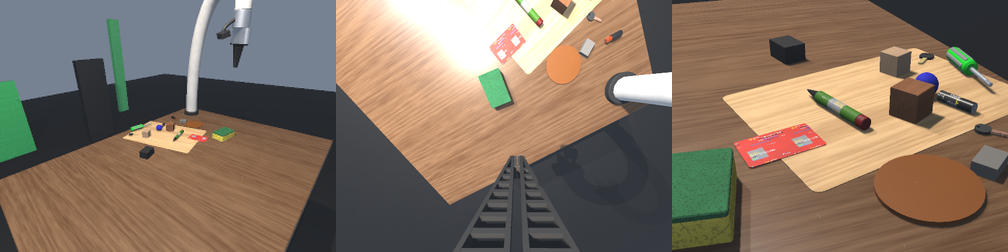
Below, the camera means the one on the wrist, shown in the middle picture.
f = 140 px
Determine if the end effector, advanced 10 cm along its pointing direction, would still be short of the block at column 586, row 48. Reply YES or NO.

YES

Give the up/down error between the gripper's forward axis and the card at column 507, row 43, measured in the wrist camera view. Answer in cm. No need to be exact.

17 cm up

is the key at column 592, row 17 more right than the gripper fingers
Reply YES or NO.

YES

